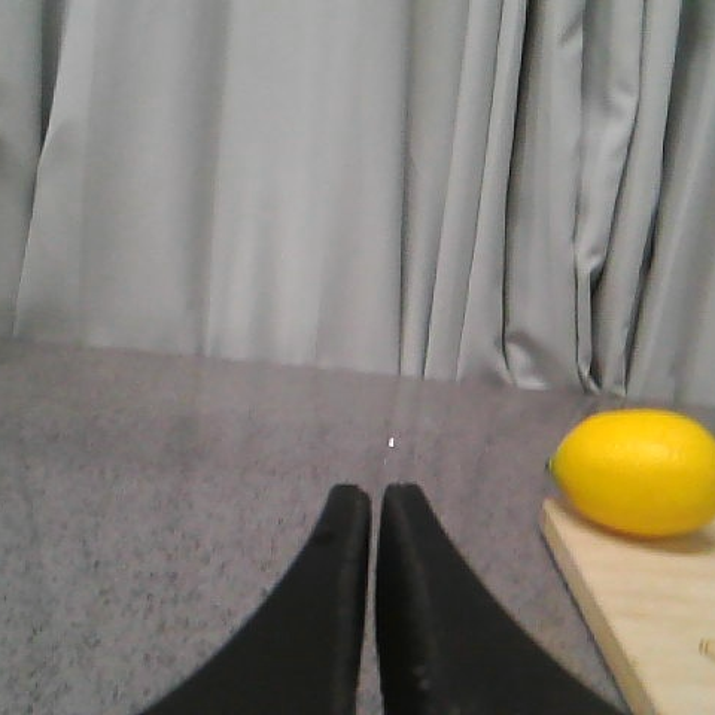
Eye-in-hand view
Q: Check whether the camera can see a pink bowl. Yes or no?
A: No
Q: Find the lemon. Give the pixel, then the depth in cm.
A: (x=645, y=469), 35.4 centimetres
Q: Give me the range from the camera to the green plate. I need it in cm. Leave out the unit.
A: Not in the image
